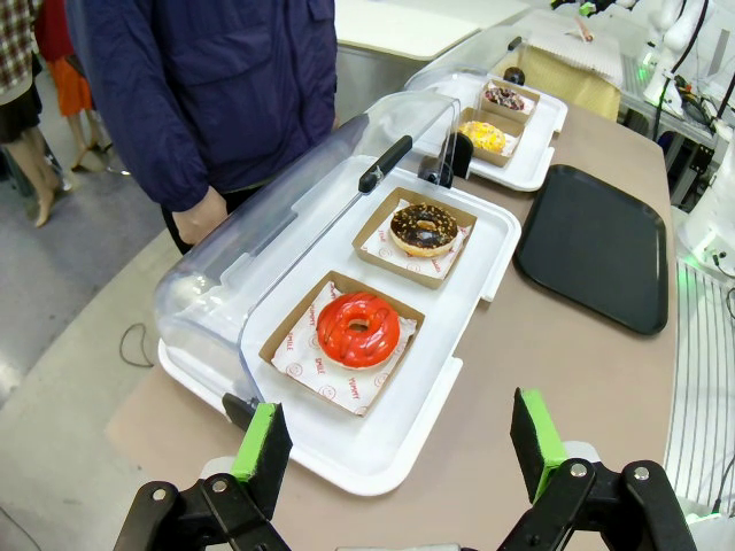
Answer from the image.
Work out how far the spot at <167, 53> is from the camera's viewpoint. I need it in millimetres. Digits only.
432
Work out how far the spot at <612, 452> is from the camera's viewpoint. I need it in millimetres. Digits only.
406
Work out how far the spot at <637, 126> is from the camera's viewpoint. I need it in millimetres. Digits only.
1948
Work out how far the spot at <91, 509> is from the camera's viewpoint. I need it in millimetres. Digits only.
994
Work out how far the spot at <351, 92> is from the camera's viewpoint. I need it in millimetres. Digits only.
2124
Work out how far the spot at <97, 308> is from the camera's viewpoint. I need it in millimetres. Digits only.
1496
